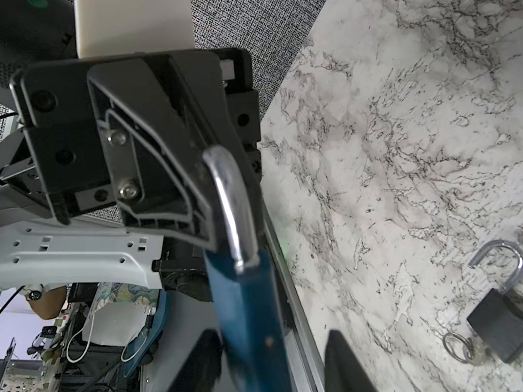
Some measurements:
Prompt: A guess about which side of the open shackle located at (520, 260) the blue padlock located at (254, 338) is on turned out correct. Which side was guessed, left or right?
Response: left

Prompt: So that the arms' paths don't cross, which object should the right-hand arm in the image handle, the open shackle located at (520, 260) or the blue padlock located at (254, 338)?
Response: the open shackle

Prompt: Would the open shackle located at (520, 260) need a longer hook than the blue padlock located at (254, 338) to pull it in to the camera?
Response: yes

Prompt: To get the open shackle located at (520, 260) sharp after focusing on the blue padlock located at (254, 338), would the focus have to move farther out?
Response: yes

